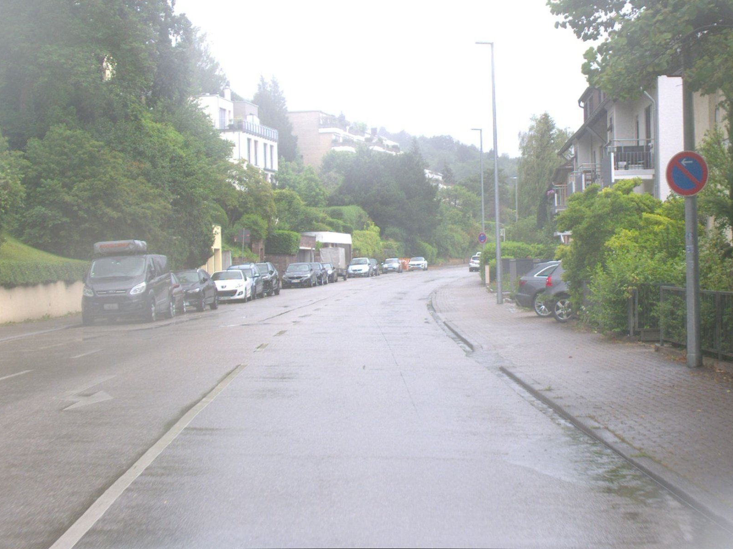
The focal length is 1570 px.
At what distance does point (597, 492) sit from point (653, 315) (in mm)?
16732

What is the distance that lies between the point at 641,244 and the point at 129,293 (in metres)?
16.9

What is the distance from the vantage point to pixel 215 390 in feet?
60.2

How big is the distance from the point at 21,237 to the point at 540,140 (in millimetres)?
29792

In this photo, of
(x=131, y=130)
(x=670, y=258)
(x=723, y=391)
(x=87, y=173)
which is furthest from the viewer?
(x=131, y=130)

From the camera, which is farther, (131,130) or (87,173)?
(131,130)

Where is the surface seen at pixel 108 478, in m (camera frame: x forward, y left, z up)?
(11.14, 1.83, -1.44)

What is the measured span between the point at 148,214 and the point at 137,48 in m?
8.11

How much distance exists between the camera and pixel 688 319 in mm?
23025

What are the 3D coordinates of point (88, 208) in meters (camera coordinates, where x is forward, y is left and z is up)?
(54.90, 9.73, 2.29)

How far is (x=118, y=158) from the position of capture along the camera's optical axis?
183ft

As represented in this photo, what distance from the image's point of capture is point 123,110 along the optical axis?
66.6 metres

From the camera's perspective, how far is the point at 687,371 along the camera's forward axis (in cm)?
2037

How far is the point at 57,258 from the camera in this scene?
4801 centimetres

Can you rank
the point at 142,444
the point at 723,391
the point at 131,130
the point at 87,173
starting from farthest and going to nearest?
the point at 131,130
the point at 87,173
the point at 723,391
the point at 142,444

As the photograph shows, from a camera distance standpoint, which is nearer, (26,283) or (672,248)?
(672,248)

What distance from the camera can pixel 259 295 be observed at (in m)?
65.6

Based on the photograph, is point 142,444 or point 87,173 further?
point 87,173

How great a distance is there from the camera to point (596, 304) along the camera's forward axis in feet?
107

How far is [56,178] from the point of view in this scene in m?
55.0

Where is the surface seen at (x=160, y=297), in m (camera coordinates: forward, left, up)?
(43.23, 5.69, -0.64)

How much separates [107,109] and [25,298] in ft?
74.7

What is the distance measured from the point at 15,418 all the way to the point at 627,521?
8.03 m
